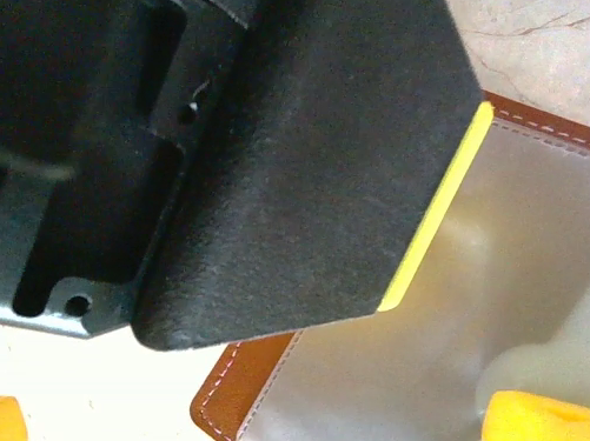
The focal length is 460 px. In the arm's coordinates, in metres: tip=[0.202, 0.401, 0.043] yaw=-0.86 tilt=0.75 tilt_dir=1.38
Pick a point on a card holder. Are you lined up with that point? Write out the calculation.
Card holder: pixel (229, 399)
Spot straight below the gripper: (316, 390)
Error right in the image: about -0.027 m
Error up in the image: about -0.004 m
Image right, in the arm's axes = (cos(yaw), sin(yaw)) = (cos(-0.86), sin(-0.86)) = (0.652, -0.758)
Image up, in the arm's axes = (-sin(yaw), cos(yaw)) = (0.758, 0.652)
Move = error right * image right + error up * image up = -0.027 * (0.652, -0.758) + (-0.004) * (0.758, 0.652) = (-0.021, 0.018) m
New position = tip + move = (0.202, 0.401) + (-0.021, 0.018) = (0.181, 0.419) m
Distance to move = sqrt((-0.021)^2 + 0.018^2) = 0.028 m
Lined up (within 0.02 m)? 0.028 >= 0.02, so no
